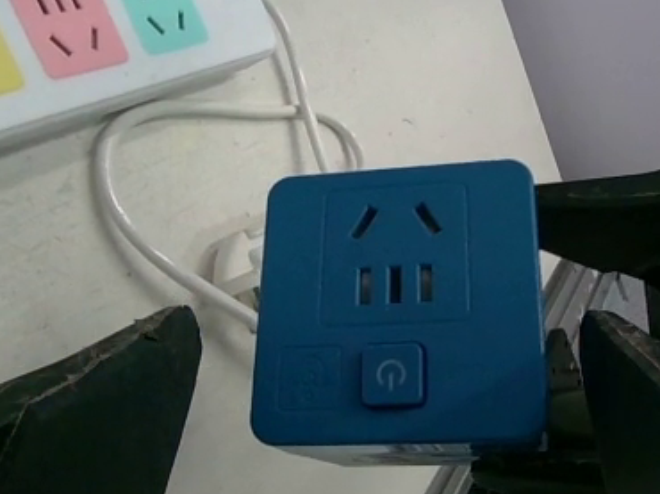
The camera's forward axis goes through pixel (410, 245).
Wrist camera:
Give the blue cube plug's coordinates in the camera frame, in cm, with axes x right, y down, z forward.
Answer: (-0.2, 1.3, 14.0)
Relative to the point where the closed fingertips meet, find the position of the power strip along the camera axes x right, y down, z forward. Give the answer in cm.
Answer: (-11.3, -9.1, 6.6)
